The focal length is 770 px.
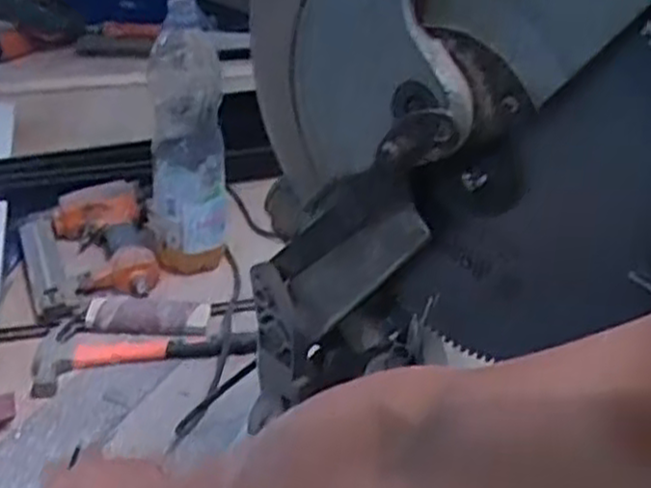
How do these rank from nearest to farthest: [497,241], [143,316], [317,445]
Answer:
[317,445] < [497,241] < [143,316]

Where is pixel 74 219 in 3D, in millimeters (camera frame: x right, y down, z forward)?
(-325, -32, 1024)

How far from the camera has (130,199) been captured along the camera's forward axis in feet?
3.404

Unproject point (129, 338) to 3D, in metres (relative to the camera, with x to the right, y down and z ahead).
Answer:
(-0.212, 0.103, 0.852)

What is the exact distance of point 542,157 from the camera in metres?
0.399

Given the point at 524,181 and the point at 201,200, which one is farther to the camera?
the point at 201,200

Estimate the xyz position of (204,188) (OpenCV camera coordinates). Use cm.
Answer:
(-14.7, -6.8, 95.8)

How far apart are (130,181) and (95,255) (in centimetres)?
11.2

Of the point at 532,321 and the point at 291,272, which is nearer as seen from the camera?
the point at 532,321

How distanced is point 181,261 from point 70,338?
17.3 centimetres

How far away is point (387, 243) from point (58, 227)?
2.121 ft

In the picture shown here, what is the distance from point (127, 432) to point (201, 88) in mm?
384

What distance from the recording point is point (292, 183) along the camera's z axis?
21.73 inches

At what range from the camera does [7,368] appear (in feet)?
2.692

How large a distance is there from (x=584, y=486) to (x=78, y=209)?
864 millimetres

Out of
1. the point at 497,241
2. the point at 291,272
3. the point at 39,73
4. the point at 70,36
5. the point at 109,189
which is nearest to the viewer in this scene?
the point at 497,241

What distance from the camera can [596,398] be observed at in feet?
0.870

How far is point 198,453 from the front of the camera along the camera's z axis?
2.405 feet

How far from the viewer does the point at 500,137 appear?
0.400 meters

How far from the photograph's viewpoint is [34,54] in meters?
1.625

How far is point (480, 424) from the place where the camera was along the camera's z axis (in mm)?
300

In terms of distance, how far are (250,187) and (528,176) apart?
74.4 centimetres

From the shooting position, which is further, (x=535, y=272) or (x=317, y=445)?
(x=535, y=272)
